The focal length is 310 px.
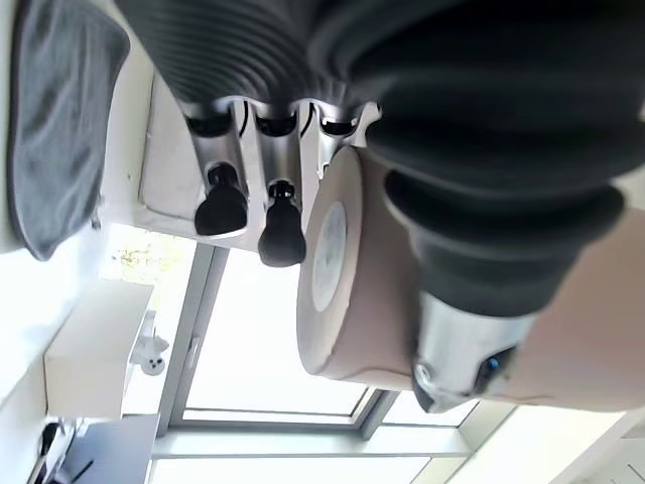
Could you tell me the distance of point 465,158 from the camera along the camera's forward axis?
53mm

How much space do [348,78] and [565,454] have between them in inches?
94.42

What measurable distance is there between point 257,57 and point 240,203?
1.92 inches

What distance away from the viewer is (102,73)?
1.237 ft

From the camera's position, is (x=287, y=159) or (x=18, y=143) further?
(x=18, y=143)

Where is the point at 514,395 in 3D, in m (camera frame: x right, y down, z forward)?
(0.067, 0.049, 0.112)

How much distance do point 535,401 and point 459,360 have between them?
61 millimetres

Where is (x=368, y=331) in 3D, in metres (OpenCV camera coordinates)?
(0.012, 0.022, 0.097)

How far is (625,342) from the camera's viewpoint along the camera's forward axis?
0.11 meters

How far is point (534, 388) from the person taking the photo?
11.2cm

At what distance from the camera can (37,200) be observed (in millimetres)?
307

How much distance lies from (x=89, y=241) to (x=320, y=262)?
0.53 m

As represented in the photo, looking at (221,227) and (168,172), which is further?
(168,172)

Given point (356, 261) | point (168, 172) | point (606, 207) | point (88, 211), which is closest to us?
point (606, 207)

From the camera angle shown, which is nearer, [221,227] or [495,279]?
[495,279]

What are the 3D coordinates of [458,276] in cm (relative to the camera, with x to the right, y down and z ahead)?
(2.8, 0.4, 6.8)

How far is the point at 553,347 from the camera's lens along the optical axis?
0.11m

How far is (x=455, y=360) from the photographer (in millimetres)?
84

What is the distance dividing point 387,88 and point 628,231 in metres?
0.11

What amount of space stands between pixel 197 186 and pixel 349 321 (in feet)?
2.66

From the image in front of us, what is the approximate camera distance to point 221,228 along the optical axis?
10.8 centimetres

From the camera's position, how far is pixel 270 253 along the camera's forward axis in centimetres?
10.8

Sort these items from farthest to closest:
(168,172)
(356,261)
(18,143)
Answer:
(168,172)
(18,143)
(356,261)
